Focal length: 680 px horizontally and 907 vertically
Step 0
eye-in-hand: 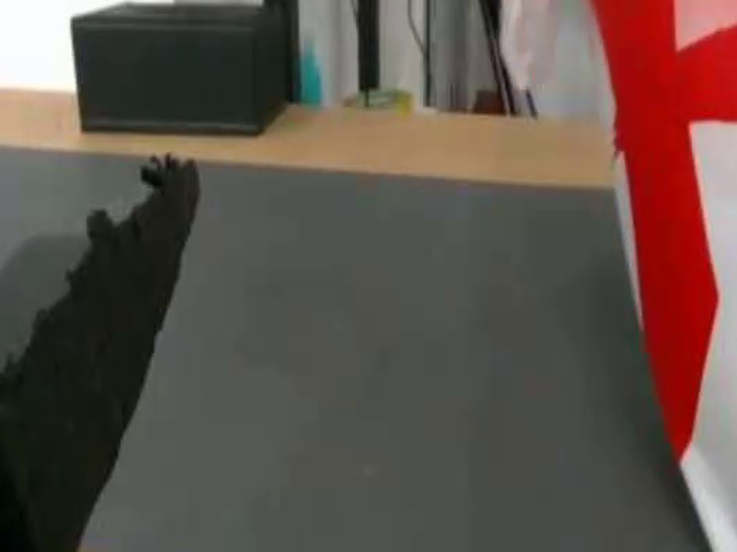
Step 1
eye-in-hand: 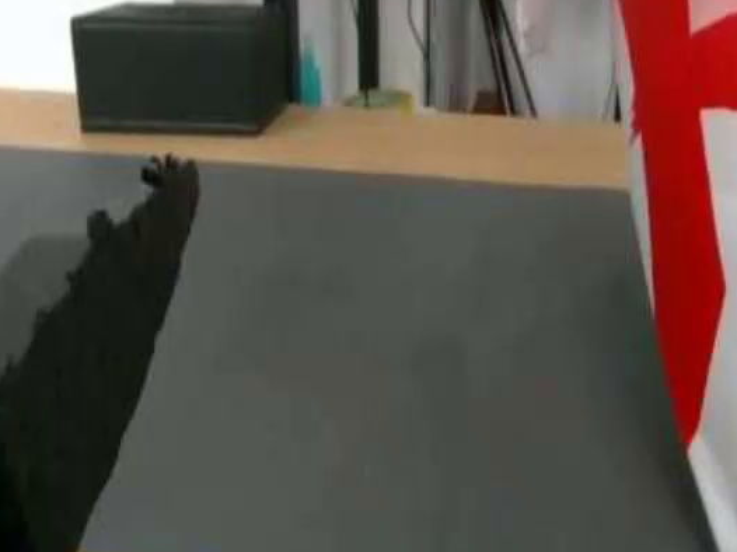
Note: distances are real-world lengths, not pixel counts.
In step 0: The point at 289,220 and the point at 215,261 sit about 8 centimeters from each other.
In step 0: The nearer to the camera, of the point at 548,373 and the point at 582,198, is the point at 548,373.
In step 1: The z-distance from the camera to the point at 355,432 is 36 centimeters.
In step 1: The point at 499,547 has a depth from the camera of 29 centimeters.
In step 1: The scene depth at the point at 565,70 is 294 centimeters.
